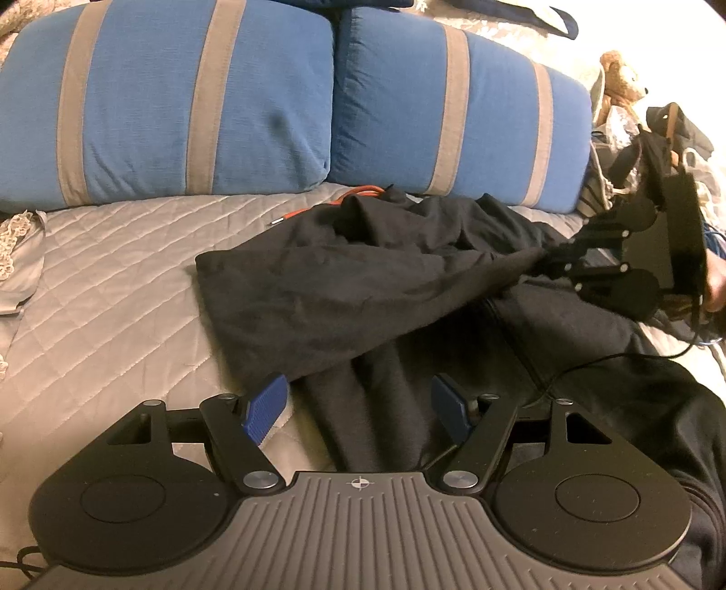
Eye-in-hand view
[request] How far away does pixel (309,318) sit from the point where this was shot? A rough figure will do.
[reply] about 24 centimetres
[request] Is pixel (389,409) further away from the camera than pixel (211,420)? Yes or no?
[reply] yes
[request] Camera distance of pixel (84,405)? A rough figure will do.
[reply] about 17 centimetres
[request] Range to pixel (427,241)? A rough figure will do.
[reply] about 36 centimetres
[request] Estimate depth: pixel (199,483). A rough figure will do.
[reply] about 6 centimetres
